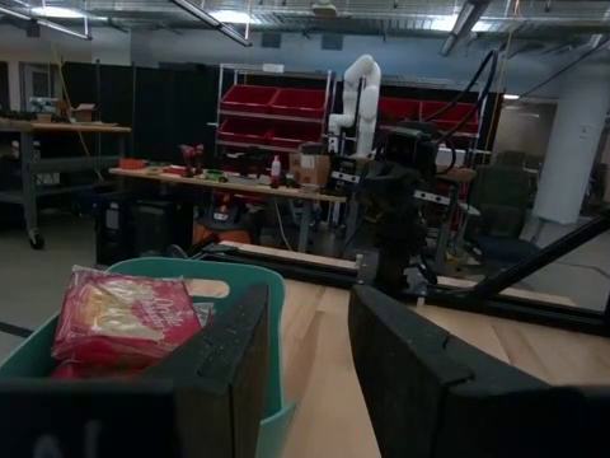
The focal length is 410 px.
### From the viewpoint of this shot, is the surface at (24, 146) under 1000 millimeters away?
No.

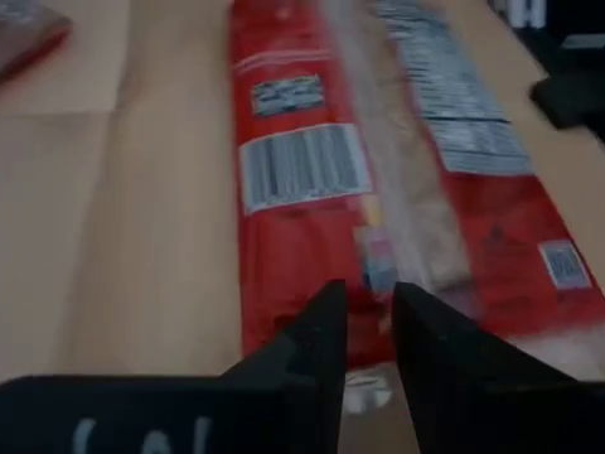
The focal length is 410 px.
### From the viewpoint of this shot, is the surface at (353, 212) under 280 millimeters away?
Yes.

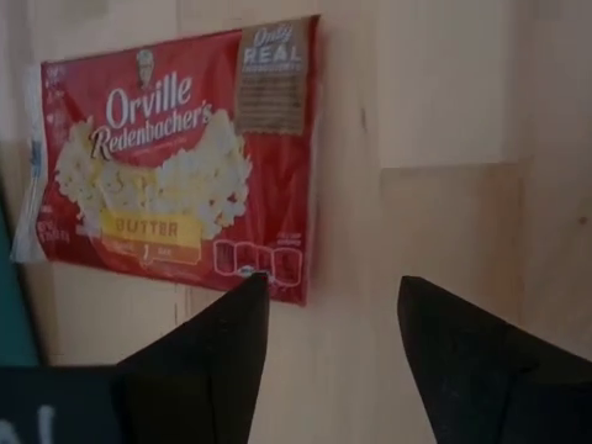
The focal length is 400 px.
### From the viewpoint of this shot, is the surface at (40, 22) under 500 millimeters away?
Yes.

